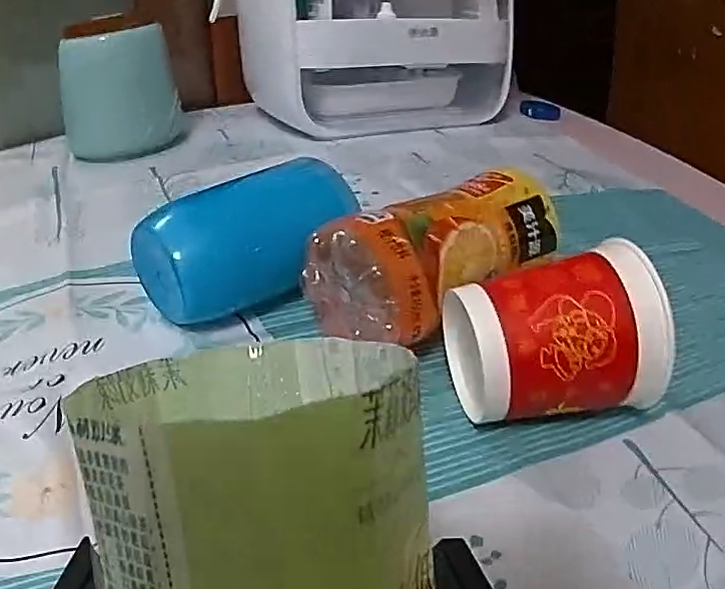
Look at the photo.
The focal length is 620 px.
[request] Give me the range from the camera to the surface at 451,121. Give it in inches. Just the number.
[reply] 24.3
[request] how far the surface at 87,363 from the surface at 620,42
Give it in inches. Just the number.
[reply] 88.2
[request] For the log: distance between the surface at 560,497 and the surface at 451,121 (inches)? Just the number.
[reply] 18.9
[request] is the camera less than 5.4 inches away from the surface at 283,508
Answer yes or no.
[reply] yes
